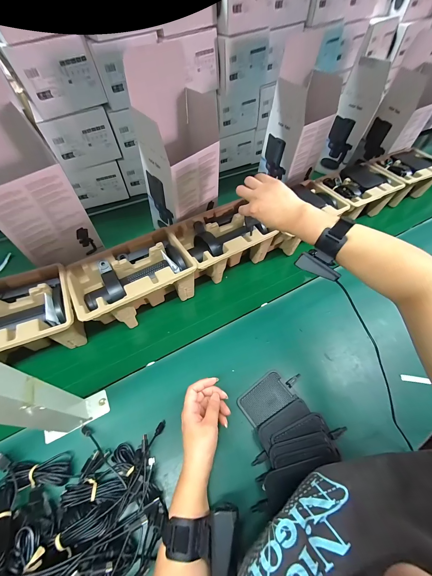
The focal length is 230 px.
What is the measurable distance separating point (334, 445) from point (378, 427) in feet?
0.331

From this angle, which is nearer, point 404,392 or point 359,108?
point 404,392

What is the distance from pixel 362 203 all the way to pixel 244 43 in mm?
505

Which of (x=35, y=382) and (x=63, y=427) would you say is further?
(x=63, y=427)

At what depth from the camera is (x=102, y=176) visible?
25.70 inches

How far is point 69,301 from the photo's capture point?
408 mm

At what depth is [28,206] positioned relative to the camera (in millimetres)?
430

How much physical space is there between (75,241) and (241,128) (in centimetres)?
63.4

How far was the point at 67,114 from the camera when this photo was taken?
20.50 inches

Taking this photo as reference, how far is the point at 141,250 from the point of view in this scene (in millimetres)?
511

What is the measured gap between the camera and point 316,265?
14.92 inches

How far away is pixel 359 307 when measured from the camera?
0.529 metres

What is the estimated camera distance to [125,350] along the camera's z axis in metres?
0.506

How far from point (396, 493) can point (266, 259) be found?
1.630ft

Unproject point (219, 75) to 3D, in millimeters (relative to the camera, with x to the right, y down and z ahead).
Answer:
(10, -572, 621)

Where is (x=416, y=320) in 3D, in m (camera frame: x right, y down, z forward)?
(0.254, 0.041, 0.292)

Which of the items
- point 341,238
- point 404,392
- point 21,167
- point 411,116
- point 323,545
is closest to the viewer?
point 323,545

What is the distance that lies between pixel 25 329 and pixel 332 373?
0.555 meters

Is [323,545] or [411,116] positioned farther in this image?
[411,116]

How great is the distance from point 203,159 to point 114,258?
0.947ft

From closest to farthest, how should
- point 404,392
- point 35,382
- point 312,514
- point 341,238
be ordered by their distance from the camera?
point 312,514
point 35,382
point 341,238
point 404,392

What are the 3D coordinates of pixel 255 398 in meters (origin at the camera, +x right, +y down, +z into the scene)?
(0.072, 0.201, 0.420)

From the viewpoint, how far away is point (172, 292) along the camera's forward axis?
537 millimetres
